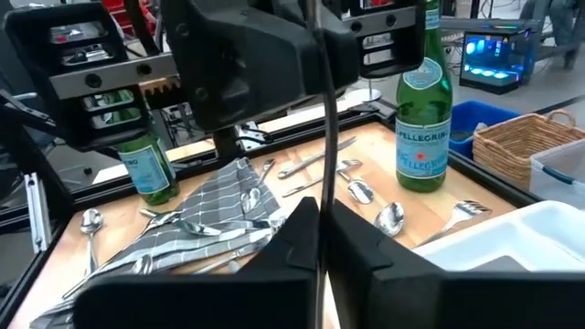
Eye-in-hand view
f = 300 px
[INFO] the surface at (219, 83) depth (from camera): 0.126 m
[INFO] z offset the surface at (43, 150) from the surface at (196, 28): 0.460 m
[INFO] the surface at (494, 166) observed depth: 1.745 m
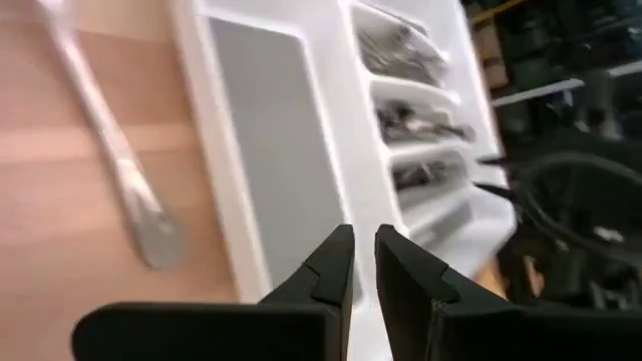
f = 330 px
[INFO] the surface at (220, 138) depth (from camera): 0.149 m
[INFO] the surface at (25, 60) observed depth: 0.134 m
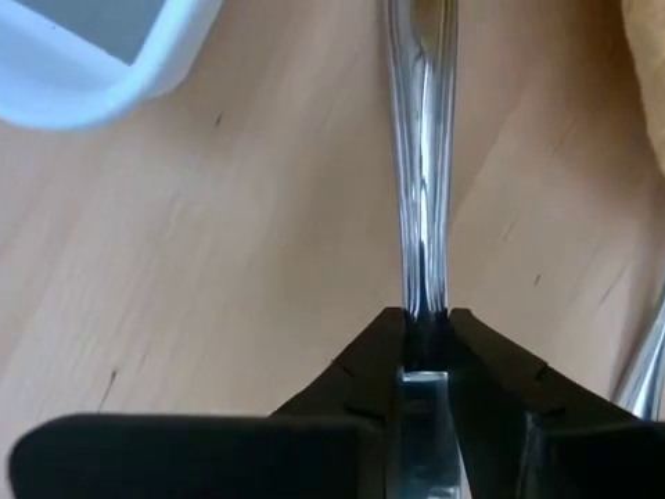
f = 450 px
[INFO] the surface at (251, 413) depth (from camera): 0.137 m
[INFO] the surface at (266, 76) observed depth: 0.123 m
